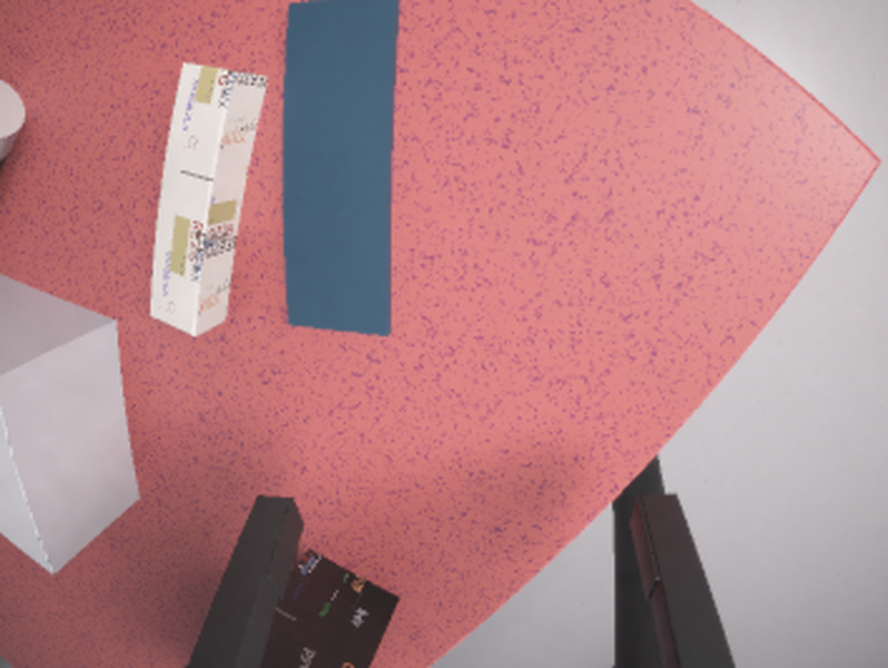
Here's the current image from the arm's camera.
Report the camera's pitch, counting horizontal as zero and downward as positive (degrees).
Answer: 66 degrees
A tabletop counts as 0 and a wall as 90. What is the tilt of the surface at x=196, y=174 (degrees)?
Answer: 1 degree
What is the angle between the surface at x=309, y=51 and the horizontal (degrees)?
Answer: 0 degrees
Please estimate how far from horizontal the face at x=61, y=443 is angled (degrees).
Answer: 90 degrees
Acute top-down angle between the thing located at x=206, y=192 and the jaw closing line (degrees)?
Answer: 71 degrees
